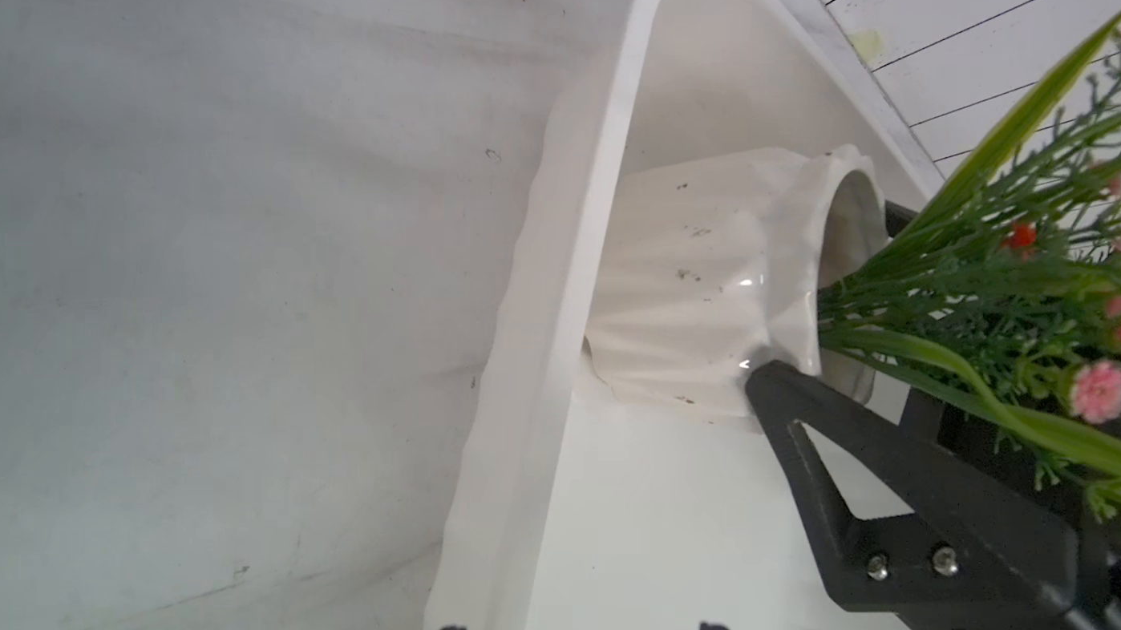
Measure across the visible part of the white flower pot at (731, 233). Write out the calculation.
True size ≈ 7.5 cm
Opposite edges: (730, 155), (742, 416)
Size in pixels = √((742 - 730)² + (416 - 155)²) = 261 px
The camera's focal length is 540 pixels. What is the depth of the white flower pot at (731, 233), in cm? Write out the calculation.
Distance = focal length × true size / size in pixels = 540 × 7.5 / 261 = 15.5 cm
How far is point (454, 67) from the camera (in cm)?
18.8
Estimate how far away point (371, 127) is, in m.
0.170
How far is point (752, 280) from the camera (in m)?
0.147
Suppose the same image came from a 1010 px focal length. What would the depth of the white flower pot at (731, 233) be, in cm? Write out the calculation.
Distance = focal length × true size / size in pixels = 1010 × 7.5 / 261 = 29.0 cm
